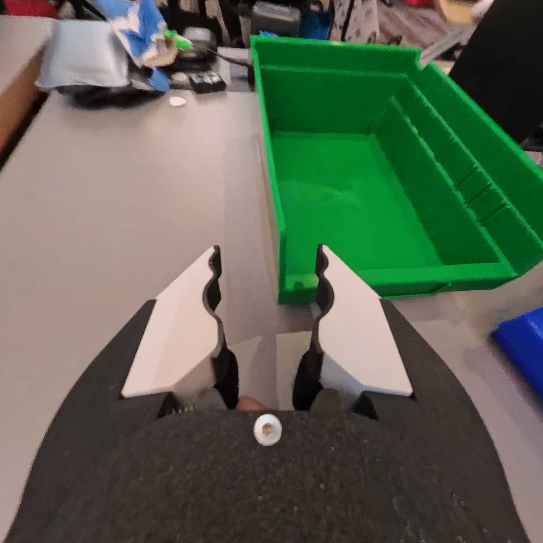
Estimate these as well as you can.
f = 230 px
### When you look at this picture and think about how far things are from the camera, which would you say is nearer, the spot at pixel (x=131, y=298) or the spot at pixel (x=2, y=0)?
spot at pixel (x=131, y=298)

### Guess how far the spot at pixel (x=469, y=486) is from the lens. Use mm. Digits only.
45

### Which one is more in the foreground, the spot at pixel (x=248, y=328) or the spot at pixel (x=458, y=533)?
spot at pixel (x=458, y=533)

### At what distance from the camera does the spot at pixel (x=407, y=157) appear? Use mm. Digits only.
296

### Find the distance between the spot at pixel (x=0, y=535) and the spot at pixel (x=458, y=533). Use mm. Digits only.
236

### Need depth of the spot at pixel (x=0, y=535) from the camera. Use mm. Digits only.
132

